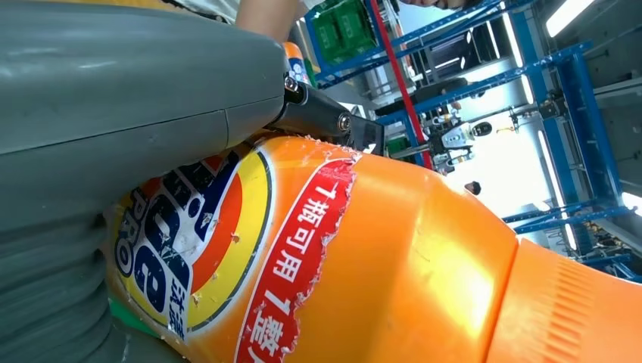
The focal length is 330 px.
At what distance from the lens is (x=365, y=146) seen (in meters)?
1.00
